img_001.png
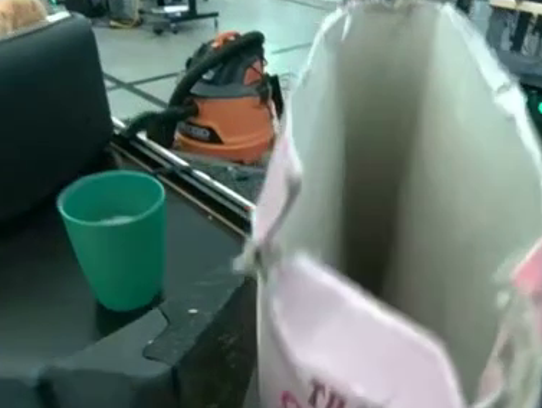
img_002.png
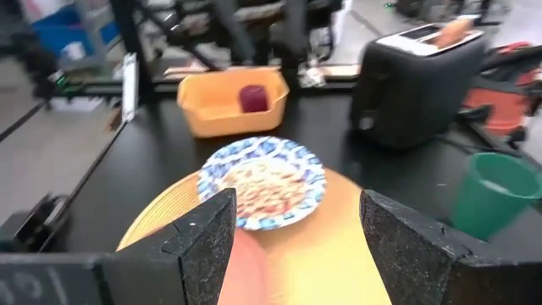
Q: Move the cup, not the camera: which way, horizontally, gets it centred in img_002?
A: Left
